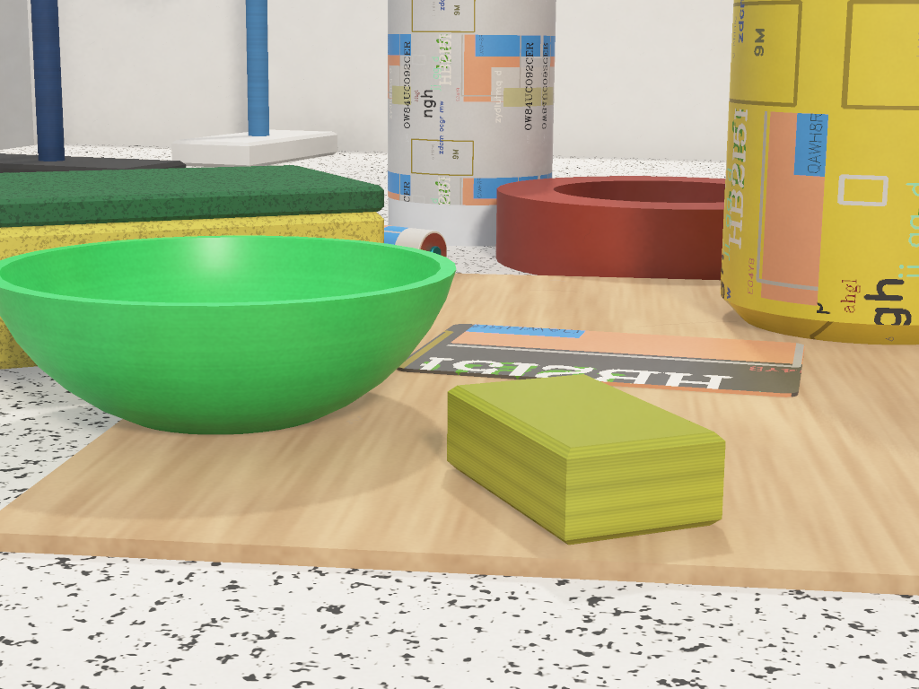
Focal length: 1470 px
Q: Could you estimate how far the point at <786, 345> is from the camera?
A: 34.6 cm
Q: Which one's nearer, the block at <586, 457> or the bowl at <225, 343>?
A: the block
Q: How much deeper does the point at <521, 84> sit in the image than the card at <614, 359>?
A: 20.2 cm
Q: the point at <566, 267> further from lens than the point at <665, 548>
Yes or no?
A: yes
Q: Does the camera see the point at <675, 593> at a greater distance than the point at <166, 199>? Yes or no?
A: no
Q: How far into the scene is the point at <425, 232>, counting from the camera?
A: 44.3 cm
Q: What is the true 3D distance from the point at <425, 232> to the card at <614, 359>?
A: 12.7 cm
